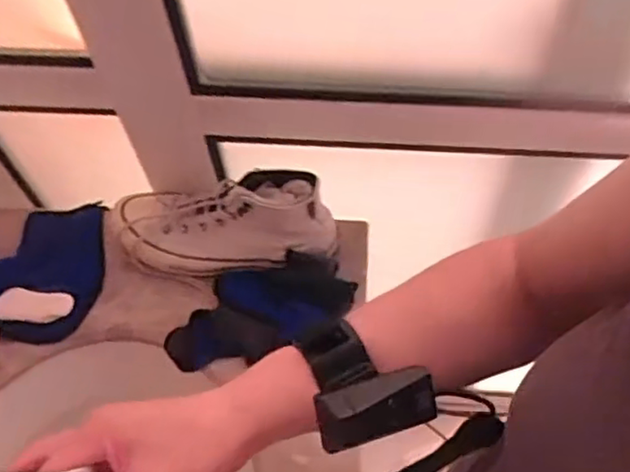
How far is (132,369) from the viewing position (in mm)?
709

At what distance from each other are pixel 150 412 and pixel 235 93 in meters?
0.366

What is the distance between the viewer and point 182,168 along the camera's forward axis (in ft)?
2.415

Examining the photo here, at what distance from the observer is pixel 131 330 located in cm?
71.6

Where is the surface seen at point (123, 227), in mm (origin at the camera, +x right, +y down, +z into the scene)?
(-211, -9, 721)

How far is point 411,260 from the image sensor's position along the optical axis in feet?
2.629

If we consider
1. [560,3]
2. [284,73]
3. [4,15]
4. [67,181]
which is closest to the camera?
[560,3]

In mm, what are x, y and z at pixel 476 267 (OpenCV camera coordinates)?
(106, 21, 411)

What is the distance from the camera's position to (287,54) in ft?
1.903

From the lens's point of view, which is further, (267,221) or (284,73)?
(267,221)

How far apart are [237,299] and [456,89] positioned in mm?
320

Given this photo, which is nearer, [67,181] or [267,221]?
[267,221]

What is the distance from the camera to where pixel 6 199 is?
875 millimetres

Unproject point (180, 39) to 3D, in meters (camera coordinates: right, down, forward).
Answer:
(-0.120, -0.177, 0.585)

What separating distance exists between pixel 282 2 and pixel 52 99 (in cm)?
33.4

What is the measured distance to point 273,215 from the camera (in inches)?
26.55

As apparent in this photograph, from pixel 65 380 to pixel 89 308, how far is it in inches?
3.20

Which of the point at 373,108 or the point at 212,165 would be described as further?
the point at 212,165

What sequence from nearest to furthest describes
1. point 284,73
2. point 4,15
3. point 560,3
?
point 560,3 → point 284,73 → point 4,15

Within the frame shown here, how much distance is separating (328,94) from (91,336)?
36.9 cm

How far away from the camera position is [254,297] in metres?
0.704

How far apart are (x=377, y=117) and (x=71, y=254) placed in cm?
38.4

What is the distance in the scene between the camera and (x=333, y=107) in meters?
0.641
